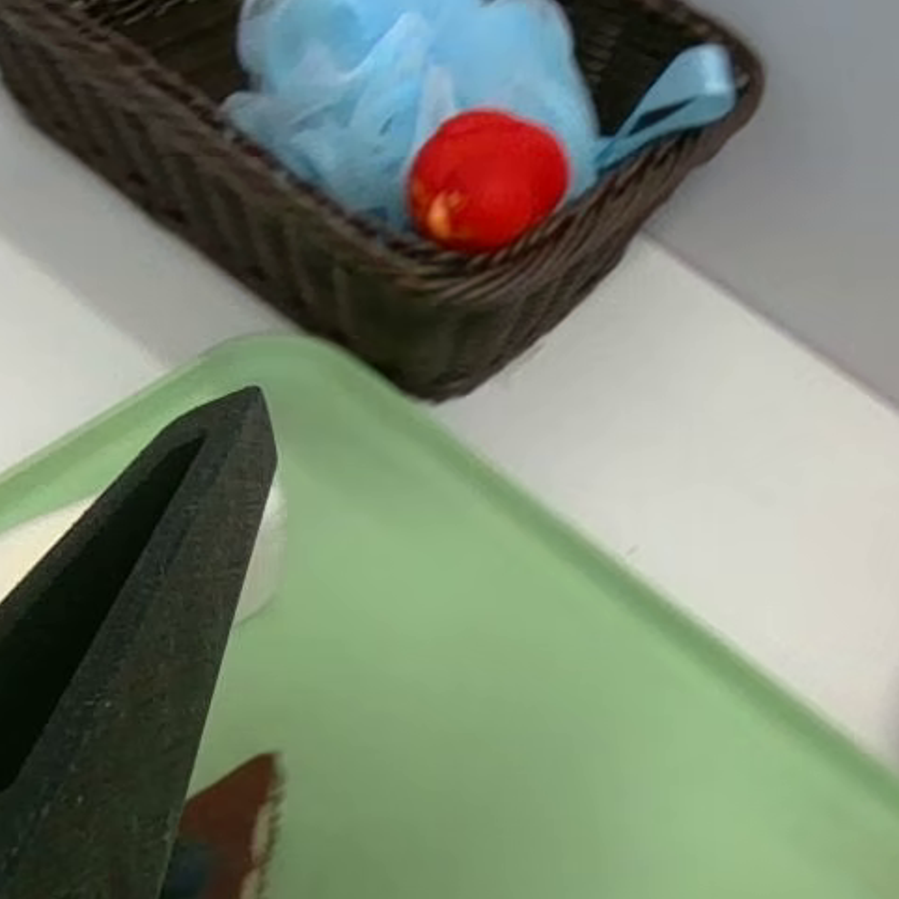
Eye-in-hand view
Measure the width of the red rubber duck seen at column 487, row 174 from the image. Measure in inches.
2.0 in
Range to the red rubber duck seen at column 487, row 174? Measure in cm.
35.3 cm
